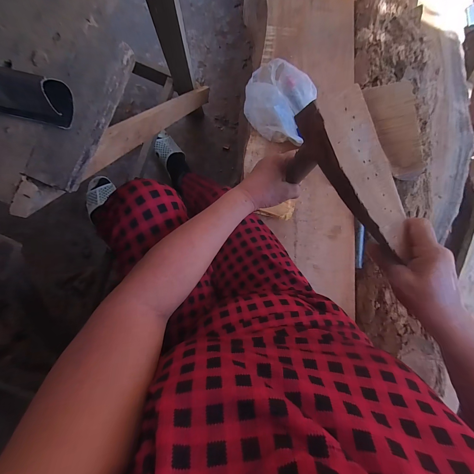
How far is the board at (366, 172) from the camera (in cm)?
26.9
